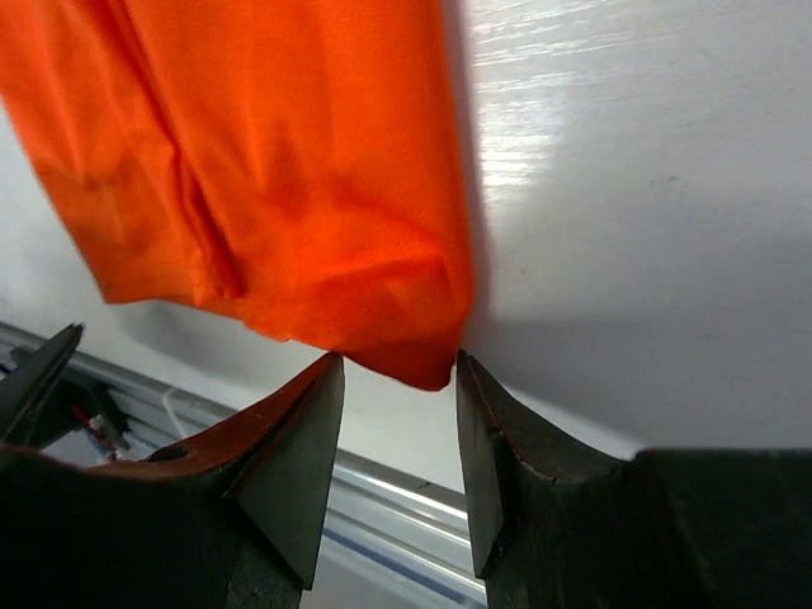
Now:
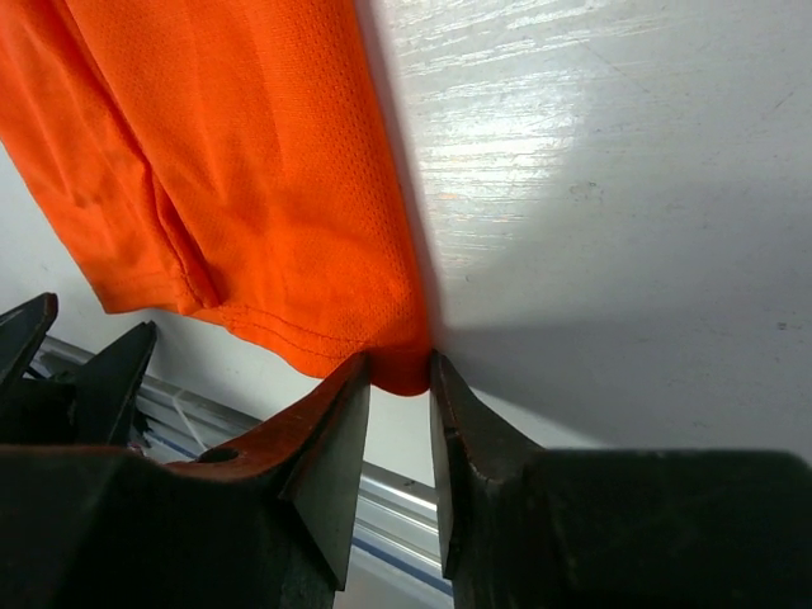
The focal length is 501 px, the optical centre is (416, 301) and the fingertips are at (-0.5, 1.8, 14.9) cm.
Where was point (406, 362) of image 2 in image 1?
[443, 357]
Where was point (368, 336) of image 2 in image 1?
[407, 330]
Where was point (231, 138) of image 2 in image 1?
[279, 122]
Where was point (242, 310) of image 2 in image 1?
[265, 302]
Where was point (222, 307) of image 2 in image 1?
[242, 300]
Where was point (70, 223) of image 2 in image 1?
[74, 207]
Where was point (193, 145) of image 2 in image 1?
[234, 127]
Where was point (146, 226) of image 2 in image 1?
[169, 211]
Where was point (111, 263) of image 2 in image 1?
[116, 250]
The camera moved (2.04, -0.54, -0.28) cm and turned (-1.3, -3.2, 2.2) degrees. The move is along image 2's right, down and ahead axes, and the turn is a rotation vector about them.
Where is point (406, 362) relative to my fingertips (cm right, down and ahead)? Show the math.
Match in image 1: (443, 357)
Lens distortion: small
Corrected for the turn = (443, 357) rotated by (1.3, 3.2, -2.2) degrees = (473, 344)
Disparity in x = 473 - 406 = 67 px
Pixels from centre = 473 - 416 = 57 px
Depth = (focal length · move right - pixels from centre · move ahead) / disparity = (501 · 2.04 - 57 · (-0.28)) / 67 = (1022.04 - (-15.96)) / 67 = 1038 / 67 = 15.5 cm
Right of the camera = (x - centre x) · depth / focal length = (406 - 416) · 15.5 / 501 = -0.3 cm
Down from the camera = (y - centre y) · depth / focal length = (362 - 301) · 15.5 / 501 = 1.9 cm
Offset = (right, down, depth) - fingertips = (-0.3, 1.9, 15.5) - (-0.5, 1.8, 14.9) = (0.2, 0.1, 0.6) cm
Would the fingertips close on that exact spot? yes
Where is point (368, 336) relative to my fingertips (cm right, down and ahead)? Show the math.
Match in image 1: (407, 330)
Lens distortion: small
Corrected for the turn = (407, 330) rotated by (1.3, 3.2, -2.2) degrees = (436, 318)
Disparity in x = 436 - 368 = 68 px
Pixels from centre = 436 - 416 = 20 px
Depth = (focal length · move right - pixels from centre · move ahead) / disparity = (501 · 2.04 - 20 · (-0.28)) / 68 = (1022.04 - (-5.6)) / 68 = 1027.64 / 68 = 15.1 cm
Right of the camera = (x - centre x) · depth / focal length = (368 - 416) · 15.1 / 501 = -1.4 cm
Down from the camera = (y - centre y) · depth / focal length = (336 - 301) · 15.1 / 501 = 1.1 cm
Offset = (right, down, depth) - fingertips = (-1.4, 1.1, 15.1) - (-0.5, 1.8, 14.9) = (-0.9, -0.7, 0.2) cm
Would the fingertips close on that exact spot? maybe
